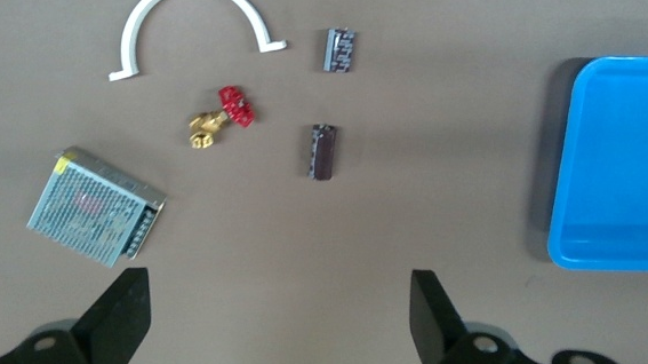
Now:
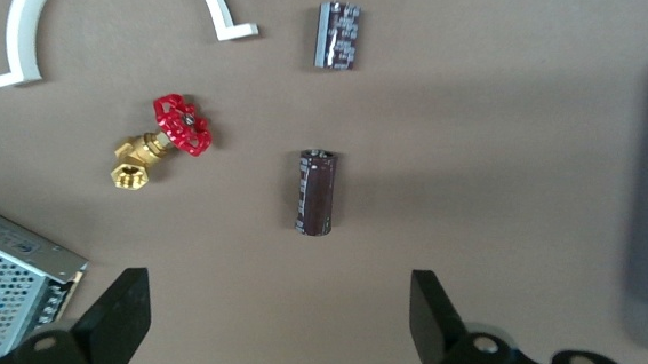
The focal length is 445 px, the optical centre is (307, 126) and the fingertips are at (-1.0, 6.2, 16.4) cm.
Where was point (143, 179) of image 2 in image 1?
[209, 141]
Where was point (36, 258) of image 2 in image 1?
[137, 192]
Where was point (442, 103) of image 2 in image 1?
[409, 94]
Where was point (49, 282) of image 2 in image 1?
[146, 207]
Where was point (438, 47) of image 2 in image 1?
[407, 57]
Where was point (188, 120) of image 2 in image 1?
[239, 104]
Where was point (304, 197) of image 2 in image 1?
[315, 156]
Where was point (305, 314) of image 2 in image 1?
[314, 233]
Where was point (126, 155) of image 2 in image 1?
[198, 125]
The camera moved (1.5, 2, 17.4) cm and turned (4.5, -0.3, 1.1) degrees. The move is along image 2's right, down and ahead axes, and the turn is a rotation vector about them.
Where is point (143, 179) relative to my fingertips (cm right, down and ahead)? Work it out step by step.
Match in image 1: (209, 141)
Lens distortion: small
Without the rotation = (209, 141) rotated by (-4.5, 0.3, -1.1) degrees = (212, 178)
Disparity in x = 212 - 143 = 69 px
Pixels from centre = 212 - 307 = -95 px
Depth = (focal length · move right - pixels from centre · move ahead) / disparity = (445 · 1.5 - (-95) · 17.4) / 69 = (667.5 - (-1653)) / 69 = 2320.5 / 69 = 33.6 cm
Right of the camera = (x - centre x) · depth / focal length = (143 - 307) · 33.6 / 445 = -12.4 cm
Down from the camera = (y - centre y) · depth / focal length = (179 - 126) · 33.6 / 445 = 4.0 cm
From the fingertips = (right, down, depth) - fingertips = (-12.4, 4.0, 33.6) - (-1.0, 6.2, 16.4) = (-11.4, -2.2, 17.2) cm
If I closed now, would that point be between the fingertips? no
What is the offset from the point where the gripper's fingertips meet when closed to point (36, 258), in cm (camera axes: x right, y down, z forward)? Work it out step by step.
Match in image 1: (137, 192)
Lens distortion: small
Without the rotation = (137, 192) rotated by (-4.5, 0.3, -1.1) degrees = (139, 231)
Disparity in x = 139 - 36 = 103 px
Pixels from centre = 139 - 307 = -168 px
Depth = (focal length · move right - pixels from centre · move ahead) / disparity = (445 · 1.5 - (-168) · 17.4) / 103 = (667.5 - (-2923.2)) / 103 = 3590.7 / 103 = 34.9 cm
Right of the camera ≈ -21.6 cm
Down from the camera ≈ 10.5 cm
From the fingertips = (right, down, depth) - fingertips = (-21.6, 10.5, 34.9) - (-1.0, 6.2, 16.4) = (-20.6, 4.3, 18.5) cm
If I closed now, would that point be between the fingertips? no
